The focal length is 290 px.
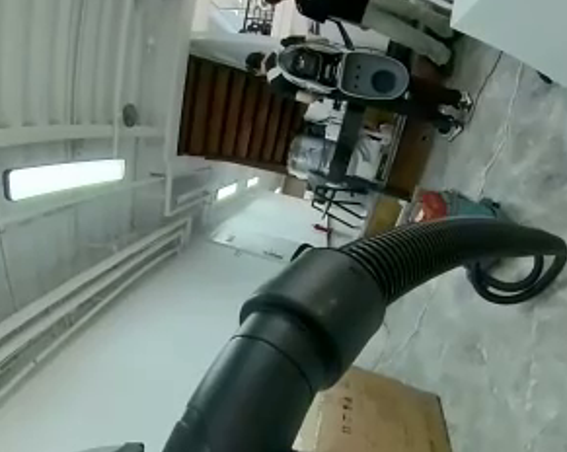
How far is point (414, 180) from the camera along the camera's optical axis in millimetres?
3008

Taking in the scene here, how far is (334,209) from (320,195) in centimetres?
46.5

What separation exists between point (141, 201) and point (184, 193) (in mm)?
788

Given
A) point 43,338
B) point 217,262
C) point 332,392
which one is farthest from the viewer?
point 217,262

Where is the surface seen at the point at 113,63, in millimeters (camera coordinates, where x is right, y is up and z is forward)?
(-1429, 1580, 2378)

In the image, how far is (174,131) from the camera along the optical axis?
3382 mm

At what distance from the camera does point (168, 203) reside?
3.505m

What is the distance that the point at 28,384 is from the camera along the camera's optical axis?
1.405 metres

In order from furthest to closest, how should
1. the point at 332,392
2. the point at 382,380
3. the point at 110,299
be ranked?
the point at 110,299 > the point at 382,380 > the point at 332,392

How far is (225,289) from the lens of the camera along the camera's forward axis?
3474mm

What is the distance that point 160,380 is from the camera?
1.886 meters

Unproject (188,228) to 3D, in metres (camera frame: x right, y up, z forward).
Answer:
(-1.387, -0.010, 4.241)

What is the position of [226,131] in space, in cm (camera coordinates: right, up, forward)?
(-76.5, 137.8, 427.8)

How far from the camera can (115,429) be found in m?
1.374

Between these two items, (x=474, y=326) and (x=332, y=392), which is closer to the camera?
(x=332, y=392)

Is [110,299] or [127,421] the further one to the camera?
[110,299]

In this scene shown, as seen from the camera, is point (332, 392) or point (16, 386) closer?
point (332, 392)

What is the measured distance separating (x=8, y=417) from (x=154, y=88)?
3432 millimetres

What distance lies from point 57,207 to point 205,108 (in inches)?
96.66

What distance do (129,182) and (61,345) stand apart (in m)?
1.866

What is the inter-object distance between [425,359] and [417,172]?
6.350 feet

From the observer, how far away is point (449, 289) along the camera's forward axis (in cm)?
171.7

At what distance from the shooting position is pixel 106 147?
253.1 centimetres
